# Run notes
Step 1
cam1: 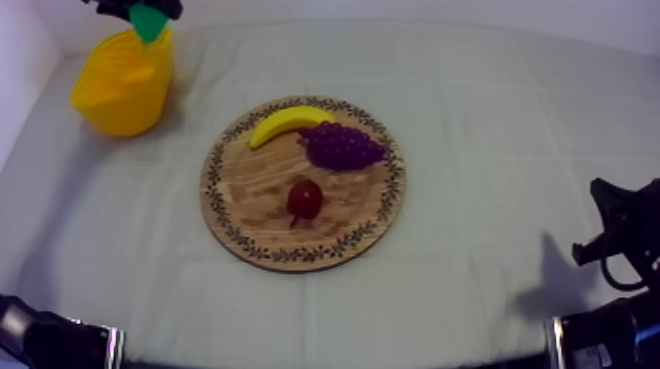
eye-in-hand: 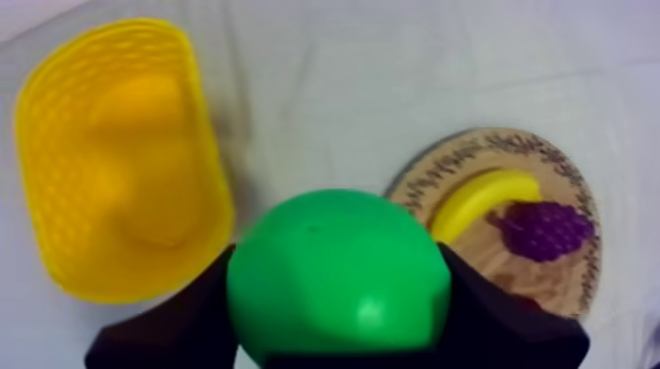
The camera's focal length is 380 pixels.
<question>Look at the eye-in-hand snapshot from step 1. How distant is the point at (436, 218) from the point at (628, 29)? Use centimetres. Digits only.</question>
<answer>49.1</answer>
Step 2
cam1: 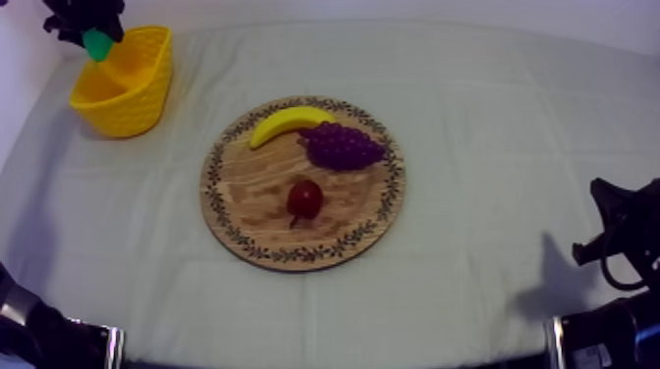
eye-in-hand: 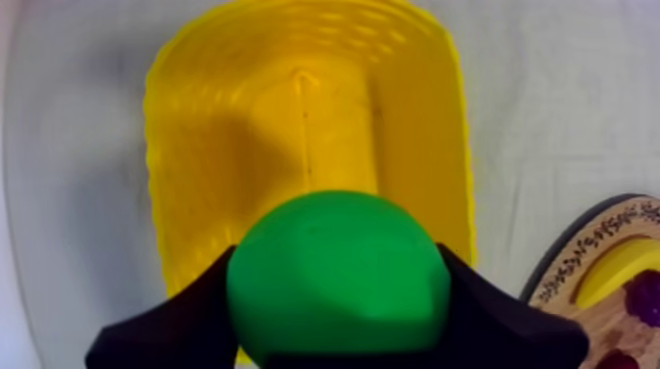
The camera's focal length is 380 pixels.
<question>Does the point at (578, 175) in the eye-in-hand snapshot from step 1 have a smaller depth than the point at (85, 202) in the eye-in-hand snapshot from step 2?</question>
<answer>no</answer>
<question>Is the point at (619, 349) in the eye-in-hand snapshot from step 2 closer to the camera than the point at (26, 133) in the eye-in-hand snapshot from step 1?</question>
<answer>no</answer>
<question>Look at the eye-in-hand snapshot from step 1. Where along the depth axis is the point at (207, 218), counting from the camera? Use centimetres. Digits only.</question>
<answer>36.7</answer>
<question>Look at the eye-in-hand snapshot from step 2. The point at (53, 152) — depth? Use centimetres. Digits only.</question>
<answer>30.7</answer>
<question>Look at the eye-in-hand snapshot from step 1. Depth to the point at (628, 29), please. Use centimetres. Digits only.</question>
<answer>44.7</answer>
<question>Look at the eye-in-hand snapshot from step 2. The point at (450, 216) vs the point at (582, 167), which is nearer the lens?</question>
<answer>point at (450, 216)</answer>
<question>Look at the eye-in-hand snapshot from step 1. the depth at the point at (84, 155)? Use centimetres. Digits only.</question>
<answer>34.8</answer>
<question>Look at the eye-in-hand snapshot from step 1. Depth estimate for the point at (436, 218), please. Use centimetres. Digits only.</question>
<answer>39.0</answer>
